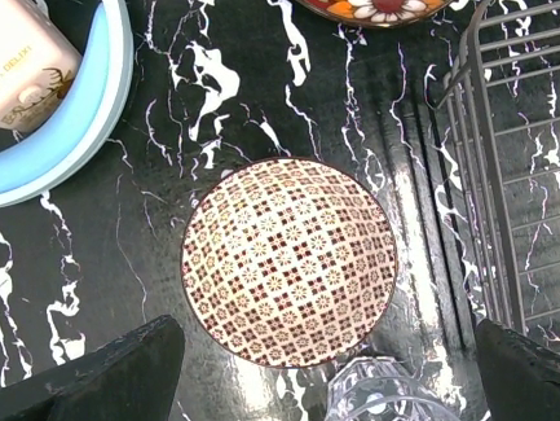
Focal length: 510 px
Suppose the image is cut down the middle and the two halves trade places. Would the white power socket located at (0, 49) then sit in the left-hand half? no
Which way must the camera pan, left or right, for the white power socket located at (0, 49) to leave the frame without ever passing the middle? right
